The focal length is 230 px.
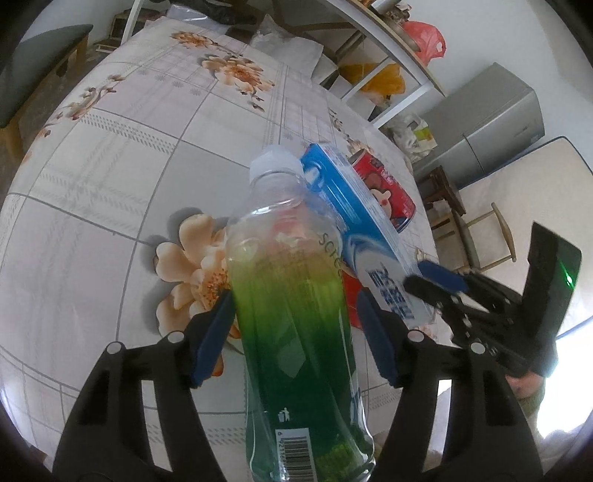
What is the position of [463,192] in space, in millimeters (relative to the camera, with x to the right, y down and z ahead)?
(1431, -375, 1552)

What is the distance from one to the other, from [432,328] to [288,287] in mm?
307

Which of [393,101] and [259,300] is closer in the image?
[259,300]

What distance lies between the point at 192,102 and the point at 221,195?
0.384ft

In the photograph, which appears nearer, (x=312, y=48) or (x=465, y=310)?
(x=465, y=310)

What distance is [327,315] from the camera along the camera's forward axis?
0.10m

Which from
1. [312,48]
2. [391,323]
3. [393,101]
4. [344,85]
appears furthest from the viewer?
[393,101]

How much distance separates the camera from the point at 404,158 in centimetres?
54.9

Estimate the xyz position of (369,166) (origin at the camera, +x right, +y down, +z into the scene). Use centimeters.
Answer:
(7.2, -7.0, 21.2)

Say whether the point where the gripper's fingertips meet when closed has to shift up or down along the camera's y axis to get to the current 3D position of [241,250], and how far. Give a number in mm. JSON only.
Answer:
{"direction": "up", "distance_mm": 28}

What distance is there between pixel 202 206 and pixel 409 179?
49.5cm

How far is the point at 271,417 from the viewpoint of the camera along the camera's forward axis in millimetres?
75

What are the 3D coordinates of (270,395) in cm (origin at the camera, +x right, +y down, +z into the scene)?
(-1.2, 6.8, 8.1)

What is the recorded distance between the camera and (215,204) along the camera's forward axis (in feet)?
0.52

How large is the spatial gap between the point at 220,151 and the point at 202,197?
5.4 centimetres

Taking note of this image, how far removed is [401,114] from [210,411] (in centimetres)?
233.2

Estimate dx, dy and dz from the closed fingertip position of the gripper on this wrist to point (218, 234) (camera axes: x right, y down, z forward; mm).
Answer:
(-54, -36, 21)

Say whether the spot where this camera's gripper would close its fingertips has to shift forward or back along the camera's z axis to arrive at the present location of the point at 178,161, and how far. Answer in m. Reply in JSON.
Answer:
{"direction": "forward", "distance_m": 0.022}

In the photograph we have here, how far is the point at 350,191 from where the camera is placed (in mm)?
184

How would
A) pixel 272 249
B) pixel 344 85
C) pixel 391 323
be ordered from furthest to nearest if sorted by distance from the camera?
pixel 344 85, pixel 272 249, pixel 391 323

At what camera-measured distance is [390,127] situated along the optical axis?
1377 millimetres

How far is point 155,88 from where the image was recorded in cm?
16.1

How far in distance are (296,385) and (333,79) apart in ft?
5.38

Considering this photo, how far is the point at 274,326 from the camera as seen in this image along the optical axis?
0.09 metres

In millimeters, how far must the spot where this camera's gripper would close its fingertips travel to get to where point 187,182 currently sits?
112

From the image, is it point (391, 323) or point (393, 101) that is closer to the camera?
point (391, 323)

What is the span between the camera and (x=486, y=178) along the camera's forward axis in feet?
4.56
